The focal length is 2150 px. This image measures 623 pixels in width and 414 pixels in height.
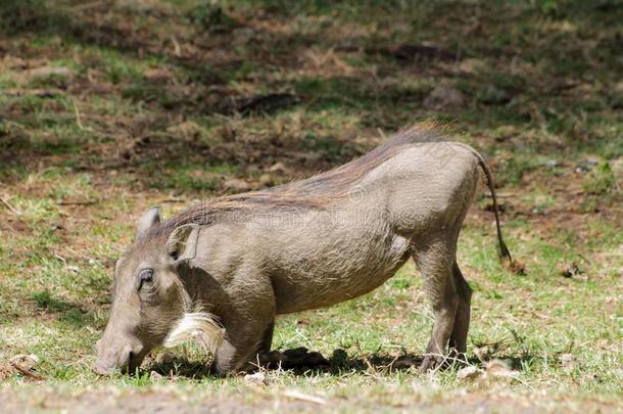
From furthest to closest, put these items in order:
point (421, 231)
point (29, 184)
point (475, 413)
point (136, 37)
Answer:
point (136, 37) > point (29, 184) > point (421, 231) > point (475, 413)

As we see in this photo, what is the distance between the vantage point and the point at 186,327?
837cm

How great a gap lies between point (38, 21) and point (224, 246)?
395 inches

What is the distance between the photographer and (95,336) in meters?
9.34

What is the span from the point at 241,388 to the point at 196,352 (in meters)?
1.85

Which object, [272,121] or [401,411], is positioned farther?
[272,121]

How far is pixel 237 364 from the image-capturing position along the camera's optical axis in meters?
8.37

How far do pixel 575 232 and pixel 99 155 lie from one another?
3.35 metres

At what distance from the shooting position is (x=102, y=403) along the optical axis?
6039mm

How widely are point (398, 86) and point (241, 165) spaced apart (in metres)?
3.38

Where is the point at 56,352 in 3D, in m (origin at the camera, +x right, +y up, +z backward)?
(-1.05, -0.60, -8.87)

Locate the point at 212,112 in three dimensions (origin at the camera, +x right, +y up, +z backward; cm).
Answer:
(-71, 68, -1554)

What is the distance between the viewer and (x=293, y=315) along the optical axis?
407 inches

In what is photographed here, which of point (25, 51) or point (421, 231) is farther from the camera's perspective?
point (25, 51)

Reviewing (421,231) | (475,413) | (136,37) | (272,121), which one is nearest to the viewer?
(475,413)

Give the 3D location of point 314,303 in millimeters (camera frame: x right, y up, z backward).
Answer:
(10, -386, -8648)

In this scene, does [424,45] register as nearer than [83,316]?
No

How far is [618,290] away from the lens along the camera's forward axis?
11062 mm

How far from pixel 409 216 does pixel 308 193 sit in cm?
49

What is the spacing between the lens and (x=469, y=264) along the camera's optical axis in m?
11.6

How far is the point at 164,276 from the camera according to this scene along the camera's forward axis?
328 inches

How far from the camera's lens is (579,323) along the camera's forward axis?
10133 mm

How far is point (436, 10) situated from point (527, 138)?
5184mm
